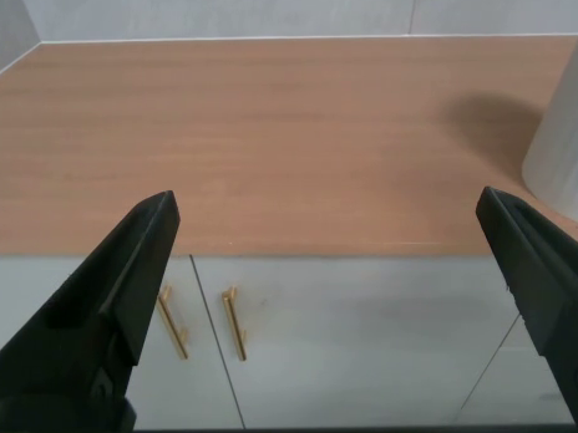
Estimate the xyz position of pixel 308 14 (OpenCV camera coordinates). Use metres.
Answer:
(0.041, -0.423, 0.845)

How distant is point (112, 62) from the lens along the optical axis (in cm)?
80.1

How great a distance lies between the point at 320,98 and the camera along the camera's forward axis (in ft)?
2.19

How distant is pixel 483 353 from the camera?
61.2 cm

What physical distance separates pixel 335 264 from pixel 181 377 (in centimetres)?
40.8

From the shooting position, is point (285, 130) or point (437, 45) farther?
point (437, 45)

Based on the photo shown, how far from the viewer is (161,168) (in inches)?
20.88

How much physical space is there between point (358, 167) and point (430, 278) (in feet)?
0.54

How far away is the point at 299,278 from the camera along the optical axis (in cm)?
46.4

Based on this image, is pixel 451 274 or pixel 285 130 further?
pixel 285 130

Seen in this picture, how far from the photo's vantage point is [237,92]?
68.7cm

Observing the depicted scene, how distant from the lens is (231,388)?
0.73 meters

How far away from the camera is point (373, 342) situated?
1.925ft

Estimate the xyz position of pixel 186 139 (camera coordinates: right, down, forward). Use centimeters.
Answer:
(-14.6, -10.9, 58.0)

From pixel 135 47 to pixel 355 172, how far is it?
618mm

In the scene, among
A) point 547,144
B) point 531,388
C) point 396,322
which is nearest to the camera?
point 547,144

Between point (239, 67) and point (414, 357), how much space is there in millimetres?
598

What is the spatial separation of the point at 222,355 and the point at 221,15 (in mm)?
677

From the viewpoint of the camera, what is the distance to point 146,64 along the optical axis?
0.79 metres

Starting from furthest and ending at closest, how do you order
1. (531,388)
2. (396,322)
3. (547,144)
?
(531,388) > (396,322) > (547,144)

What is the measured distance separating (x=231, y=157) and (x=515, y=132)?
1.342 feet

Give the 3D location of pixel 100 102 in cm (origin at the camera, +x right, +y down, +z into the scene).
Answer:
(-31.2, -18.8, 67.5)
